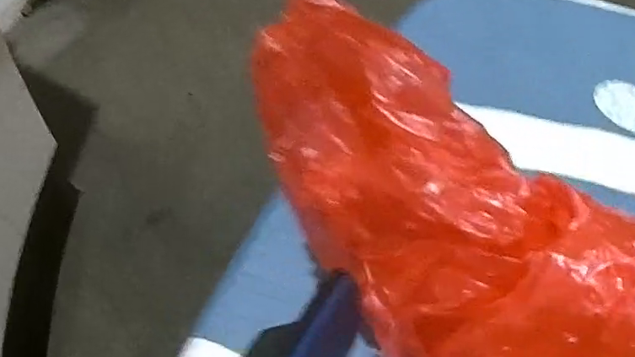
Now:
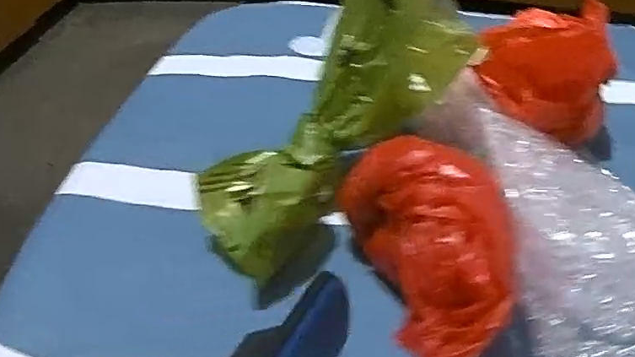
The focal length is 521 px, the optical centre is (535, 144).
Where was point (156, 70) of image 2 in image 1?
hidden
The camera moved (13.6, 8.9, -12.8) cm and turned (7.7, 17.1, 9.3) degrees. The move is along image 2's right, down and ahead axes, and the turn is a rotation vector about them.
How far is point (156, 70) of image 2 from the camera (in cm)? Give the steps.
Match in image 1: hidden, so can't triangulate
Depth ≈ 30.6 cm
